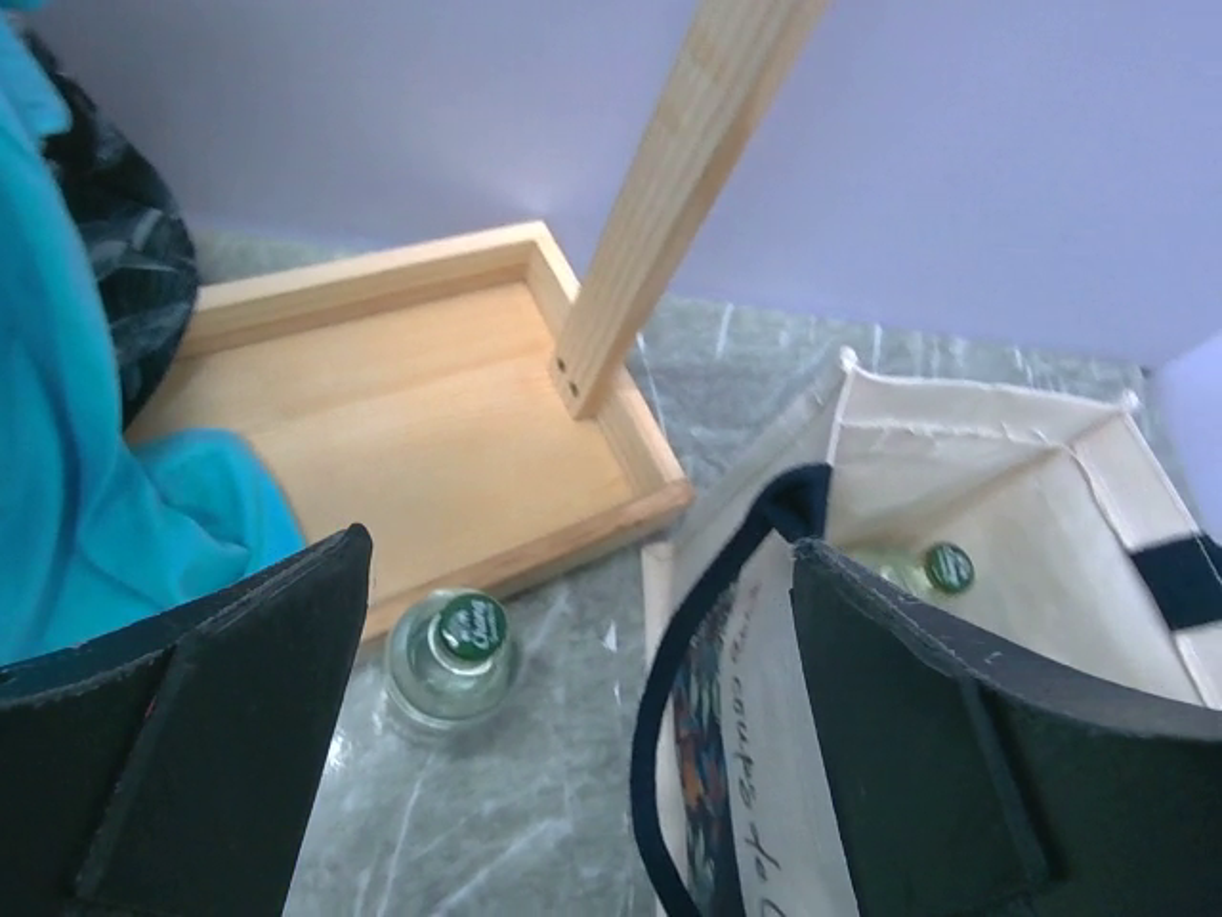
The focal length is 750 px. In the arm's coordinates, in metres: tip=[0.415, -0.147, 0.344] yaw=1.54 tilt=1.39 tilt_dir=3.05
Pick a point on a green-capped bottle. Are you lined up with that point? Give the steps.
Green-capped bottle: at (451, 654)
Where the gripper would land if lowered straight down: (442, 723)
Gap right in the image ≈ -0.006 m
Gap up in the image ≈ 0.019 m
Image right, in the arm's axes = (cos(yaw), sin(yaw)) = (cos(1.54), sin(1.54)) = (0.031, 1.000)
Image up, in the arm's axes = (-sin(yaw), cos(yaw)) = (-1.000, 0.031)
Move = gap right × image right + gap up × image up = -0.006 × (0.031, 1.000) + 0.019 × (-1.000, 0.031) = (-0.019, -0.005) m
Goal = tip + move = (0.415, -0.147) + (-0.019, -0.005) = (0.396, -0.152) m
Distance to move = √((-0.019)² + (-0.005)²) = 0.01965 m
Lined up (within 0.02 m)? 0.01965 < 0.02, so yes
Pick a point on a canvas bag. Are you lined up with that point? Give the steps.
Canvas bag: at (1096, 568)
Where the gripper would land if lowered straight down: (442, 723)
Gap right in the image ≈ 0.273 m
Gap up in the image ≈ 0.068 m
Image right, in the arm's axes = (cos(yaw), sin(yaw)) = (cos(1.54), sin(1.54)) = (0.031, 1.000)
Image up, in the arm's axes = (-sin(yaw), cos(yaw)) = (-1.000, 0.031)
Move = gap right × image right + gap up × image up = 0.273 × (0.031, 1.000) + 0.068 × (-1.000, 0.031) = (-0.060, 0.275) m
Goal = tip + move = (0.415, -0.147) + (-0.060, 0.275) = (0.355, 0.128) m
Distance to move = √((-0.060)² + 0.275²) = 0.281 m
Lined up (within 0.02 m)? 0.281 ≥ 0.02, so no
